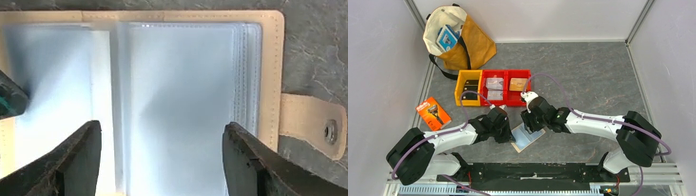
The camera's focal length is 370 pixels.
1. In the direction the gripper is pointing, how far off is the beige card holder at column 267, row 81 (millimetres)? Roughly is fine.
~39 mm
2. does the gripper need to shift right to line up with the beige card holder at column 267, row 81
Yes or no?
yes
